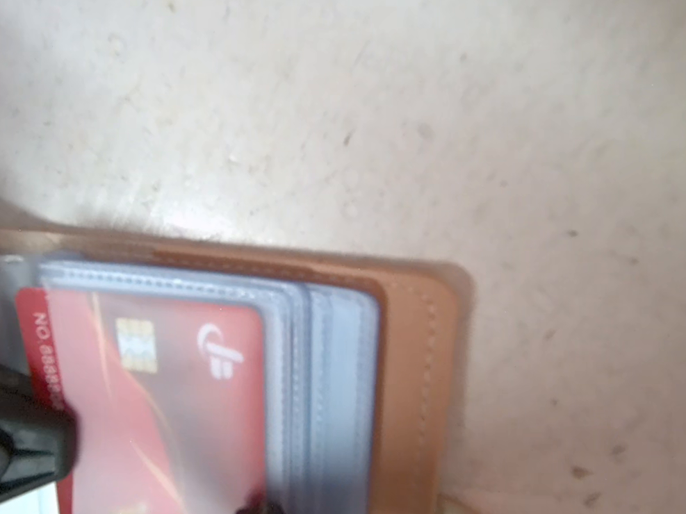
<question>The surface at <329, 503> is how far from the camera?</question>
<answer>Approx. 91 mm</answer>
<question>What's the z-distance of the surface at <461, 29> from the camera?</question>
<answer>Approx. 73 mm</answer>
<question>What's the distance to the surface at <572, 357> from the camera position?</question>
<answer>Approx. 82 mm</answer>
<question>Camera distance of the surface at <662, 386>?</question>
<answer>Approx. 80 mm</answer>
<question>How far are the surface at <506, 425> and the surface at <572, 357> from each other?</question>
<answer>Approx. 16 mm</answer>
